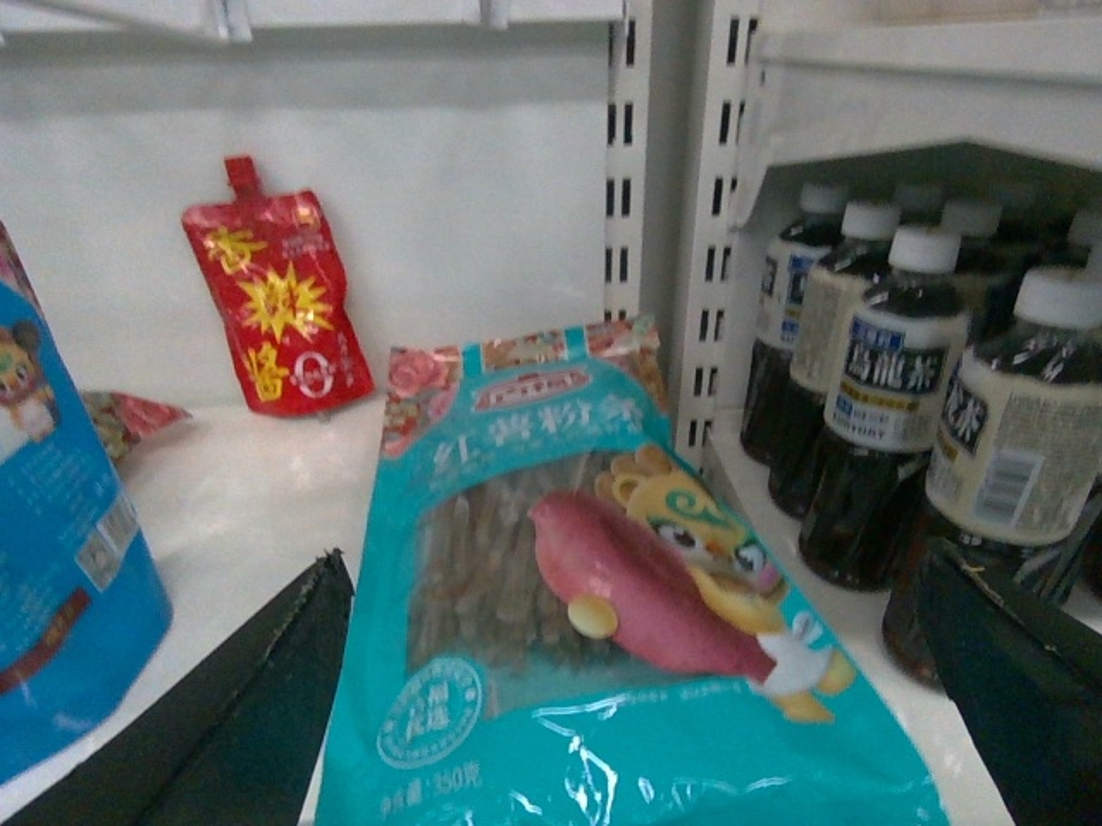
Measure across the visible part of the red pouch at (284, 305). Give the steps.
Physical size: about 17.3 cm
Edges: (232, 158), (321, 410)
Apparent size = sqrt((321 - 232)^2 + (410 - 158)^2) = 267 px
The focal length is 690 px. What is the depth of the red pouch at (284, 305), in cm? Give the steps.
Depth = focal length * physical size / apparent size = 690 * 17.3 / 267 = 44.7 cm
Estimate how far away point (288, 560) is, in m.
0.367
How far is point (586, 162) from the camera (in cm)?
47.6
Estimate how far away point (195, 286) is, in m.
0.480
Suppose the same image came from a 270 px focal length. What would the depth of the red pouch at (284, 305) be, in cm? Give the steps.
Depth = focal length * physical size / apparent size = 270 * 17.3 / 267 = 17.5 cm
